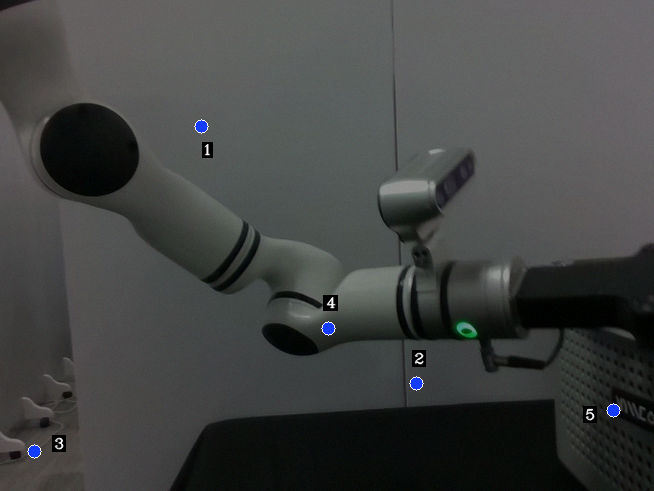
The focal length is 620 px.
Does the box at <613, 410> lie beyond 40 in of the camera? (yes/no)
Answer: No
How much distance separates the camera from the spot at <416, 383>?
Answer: About 30.4 in
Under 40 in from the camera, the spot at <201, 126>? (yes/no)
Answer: Yes
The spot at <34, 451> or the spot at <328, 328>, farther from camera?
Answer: The spot at <34, 451>
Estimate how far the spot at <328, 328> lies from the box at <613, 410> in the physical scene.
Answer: About 8.9 in
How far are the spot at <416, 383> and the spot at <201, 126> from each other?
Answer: About 15.9 in
